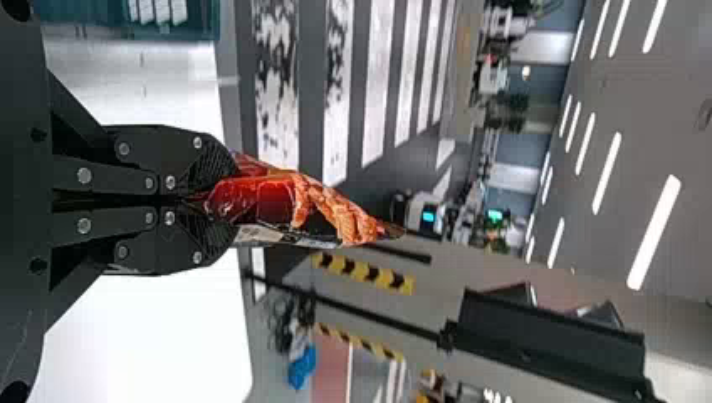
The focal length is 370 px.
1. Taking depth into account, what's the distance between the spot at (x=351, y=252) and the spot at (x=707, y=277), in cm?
Taking depth into account, the spot at (x=351, y=252) and the spot at (x=707, y=277) are 255.1 cm apart.
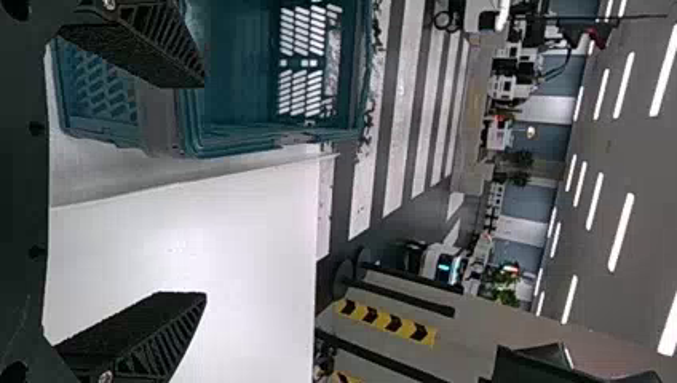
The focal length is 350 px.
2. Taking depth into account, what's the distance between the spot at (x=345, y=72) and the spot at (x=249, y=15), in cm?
Taking depth into account, the spot at (x=345, y=72) and the spot at (x=249, y=15) are 15.8 cm apart.
